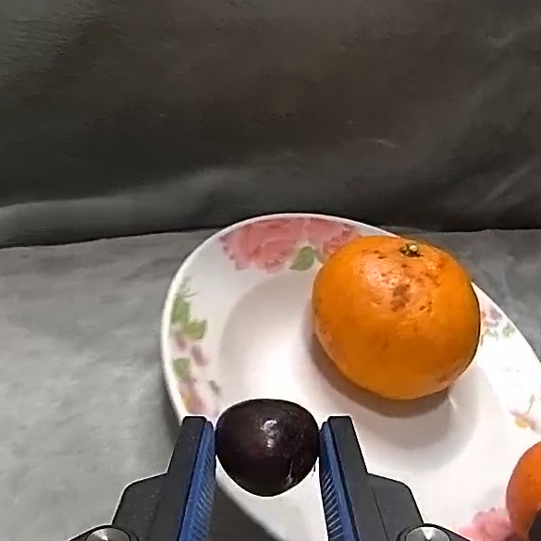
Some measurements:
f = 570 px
the big orange at (394, 304) grip opening:
6.7 cm
farther from viewpoint the dark plum vs the flowered plate:
the flowered plate
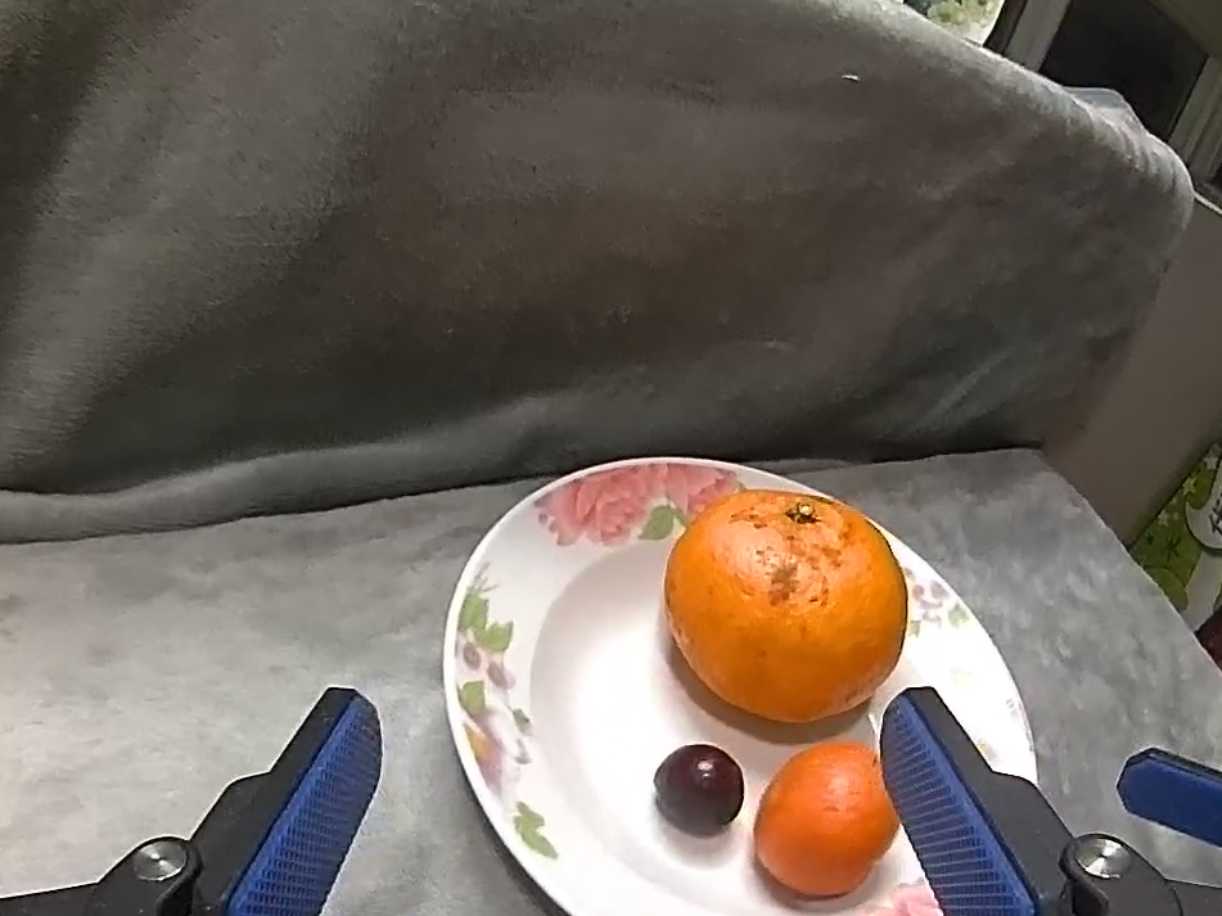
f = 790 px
the dark plum grip opening:
2.2 cm
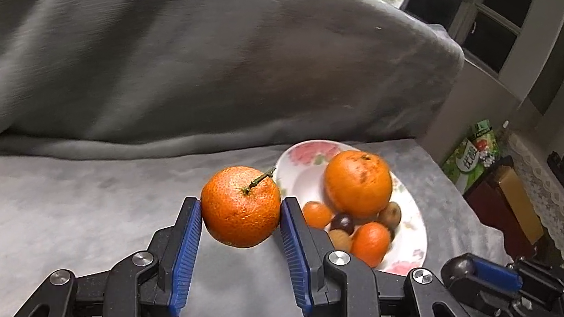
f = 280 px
the orange at (240, 215) grip opening:
3.3 cm
